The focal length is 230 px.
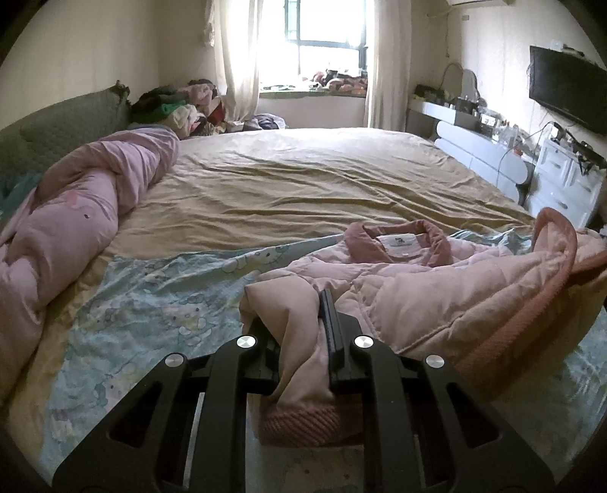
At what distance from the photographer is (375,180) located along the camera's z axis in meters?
0.749

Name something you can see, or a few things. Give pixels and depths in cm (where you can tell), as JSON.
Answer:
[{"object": "ribbed cuff", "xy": [300, 425], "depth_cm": 6.4}, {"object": "pink jacket", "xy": [436, 296]}, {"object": "rolled pink quilt", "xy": [76, 212]}, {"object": "green headboard", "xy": [65, 129]}, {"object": "white label", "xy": [400, 243], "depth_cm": 47.3}, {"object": "tan sheet", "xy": [304, 182], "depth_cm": 75.7}]

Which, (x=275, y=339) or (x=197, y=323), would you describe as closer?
(x=275, y=339)

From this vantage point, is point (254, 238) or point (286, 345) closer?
point (286, 345)

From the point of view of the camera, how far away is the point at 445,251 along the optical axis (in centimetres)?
42.5

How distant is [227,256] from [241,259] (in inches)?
1.68

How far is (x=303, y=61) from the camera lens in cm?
246.5

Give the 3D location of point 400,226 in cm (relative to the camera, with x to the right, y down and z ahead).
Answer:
(22.7, -3.6, 51.2)

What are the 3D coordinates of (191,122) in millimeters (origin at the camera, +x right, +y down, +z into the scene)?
(-852, -906, 1468)

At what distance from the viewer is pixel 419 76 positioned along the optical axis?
206.4 centimetres

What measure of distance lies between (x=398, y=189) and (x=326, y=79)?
7.701 feet

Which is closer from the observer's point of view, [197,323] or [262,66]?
[197,323]

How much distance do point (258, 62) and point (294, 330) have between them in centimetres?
261.8

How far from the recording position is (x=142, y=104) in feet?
4.050

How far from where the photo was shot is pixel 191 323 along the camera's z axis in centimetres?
35.8

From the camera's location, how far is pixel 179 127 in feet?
4.537

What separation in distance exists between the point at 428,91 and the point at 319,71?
4.456 ft

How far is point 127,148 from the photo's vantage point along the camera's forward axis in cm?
58.3
